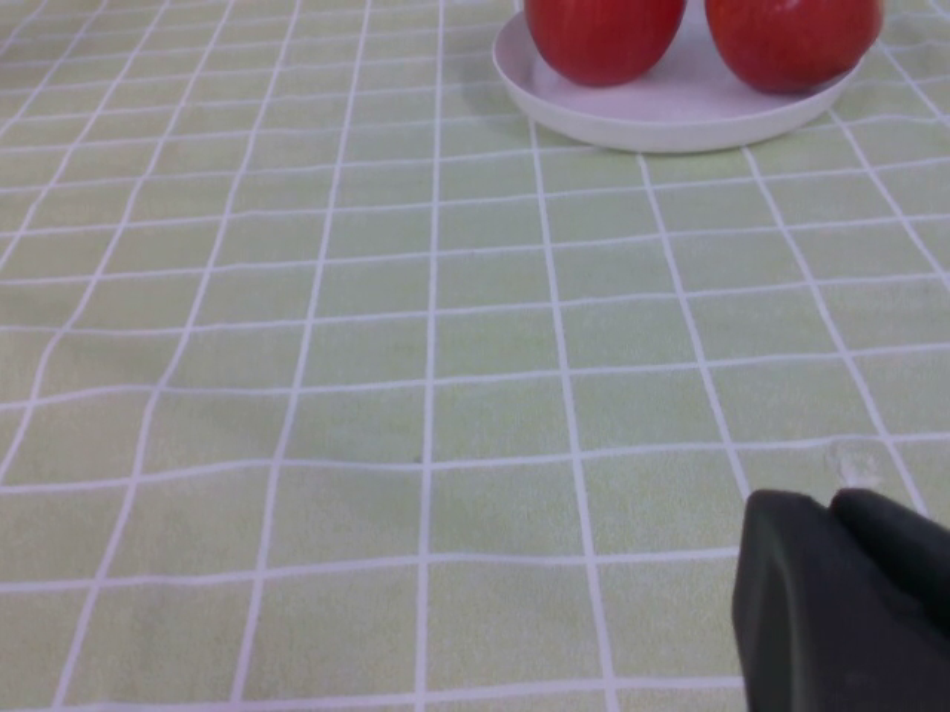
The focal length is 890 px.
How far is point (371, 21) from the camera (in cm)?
63.9
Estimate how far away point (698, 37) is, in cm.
54.2
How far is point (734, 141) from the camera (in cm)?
44.4
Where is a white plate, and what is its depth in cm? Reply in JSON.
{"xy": [690, 107], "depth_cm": 48.2}
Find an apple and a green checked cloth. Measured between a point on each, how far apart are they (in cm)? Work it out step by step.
Apple: at (598, 43), depth ≈ 46.2 cm
Green checked cloth: at (401, 389), depth ≈ 34.7 cm
Gap in the image plane ≈ 19.8 cm
Depth gap = 46.2 − 34.7 = 11.5 cm
Straight-line distance = √(gap in the image plane² + depth gap²) = √(19.8² + 11.5²) = 22.9 cm
